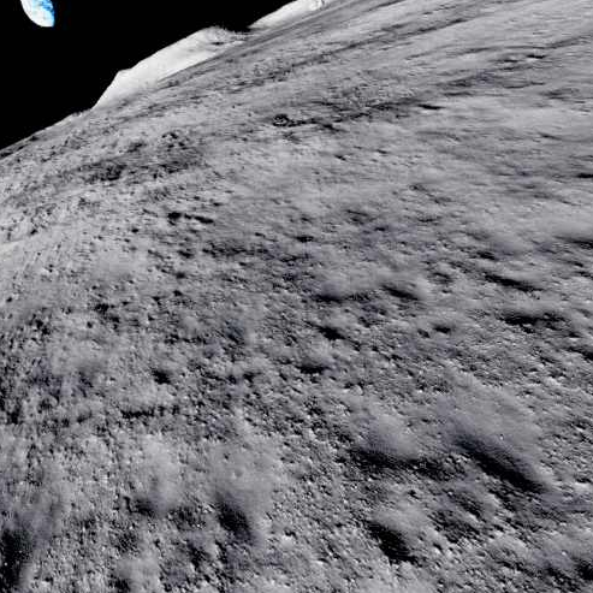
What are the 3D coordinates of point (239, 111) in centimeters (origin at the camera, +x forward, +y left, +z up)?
(2690, 414, 1340)

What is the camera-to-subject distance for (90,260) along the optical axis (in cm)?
1506

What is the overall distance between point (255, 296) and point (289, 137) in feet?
39.8

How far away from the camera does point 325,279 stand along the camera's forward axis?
33.6 feet

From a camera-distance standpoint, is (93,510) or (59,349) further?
(59,349)

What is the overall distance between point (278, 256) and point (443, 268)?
456 centimetres

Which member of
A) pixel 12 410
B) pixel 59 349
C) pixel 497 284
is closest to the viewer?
pixel 497 284

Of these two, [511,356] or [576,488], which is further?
[511,356]

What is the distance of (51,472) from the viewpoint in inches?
307

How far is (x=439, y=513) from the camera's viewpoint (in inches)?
228

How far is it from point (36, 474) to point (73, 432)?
101cm

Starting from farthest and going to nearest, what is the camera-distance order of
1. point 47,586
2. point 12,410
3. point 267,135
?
point 267,135, point 12,410, point 47,586

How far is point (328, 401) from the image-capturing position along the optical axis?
751 centimetres

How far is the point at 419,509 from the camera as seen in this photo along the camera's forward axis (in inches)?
231

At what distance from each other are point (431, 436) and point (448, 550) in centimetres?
160

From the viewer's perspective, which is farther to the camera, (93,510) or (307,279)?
(307,279)

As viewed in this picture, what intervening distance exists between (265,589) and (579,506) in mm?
4335

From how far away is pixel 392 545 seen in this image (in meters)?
5.61

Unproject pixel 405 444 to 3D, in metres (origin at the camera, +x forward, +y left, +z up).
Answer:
(6.59, -1.75, -2.40)

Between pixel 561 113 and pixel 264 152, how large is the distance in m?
11.8

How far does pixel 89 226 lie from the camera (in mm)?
18285

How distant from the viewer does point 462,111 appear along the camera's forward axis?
52.5 ft

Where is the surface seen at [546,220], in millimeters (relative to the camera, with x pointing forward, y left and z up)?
(9922, -6060, 1890)
